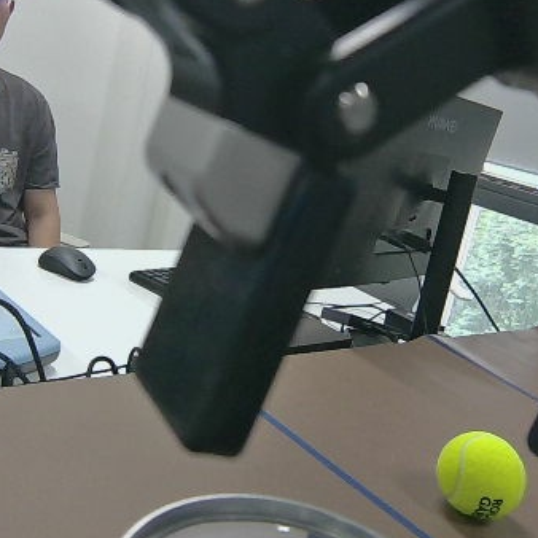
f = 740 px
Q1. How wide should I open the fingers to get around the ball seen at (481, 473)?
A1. 6.8 cm

